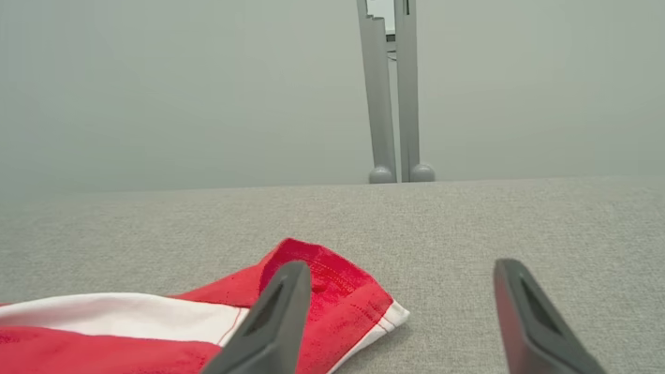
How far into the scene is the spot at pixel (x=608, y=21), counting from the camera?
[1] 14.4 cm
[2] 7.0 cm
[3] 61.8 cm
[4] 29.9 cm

3

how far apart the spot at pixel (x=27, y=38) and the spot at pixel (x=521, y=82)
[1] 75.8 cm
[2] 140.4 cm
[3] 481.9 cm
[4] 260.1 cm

1

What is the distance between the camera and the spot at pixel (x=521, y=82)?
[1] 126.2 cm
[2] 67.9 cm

2

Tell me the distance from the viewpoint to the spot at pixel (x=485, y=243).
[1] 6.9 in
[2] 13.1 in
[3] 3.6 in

2

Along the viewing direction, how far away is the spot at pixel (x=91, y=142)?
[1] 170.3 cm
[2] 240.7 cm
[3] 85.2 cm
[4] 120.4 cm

3

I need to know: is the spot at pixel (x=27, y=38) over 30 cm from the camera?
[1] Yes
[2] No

1

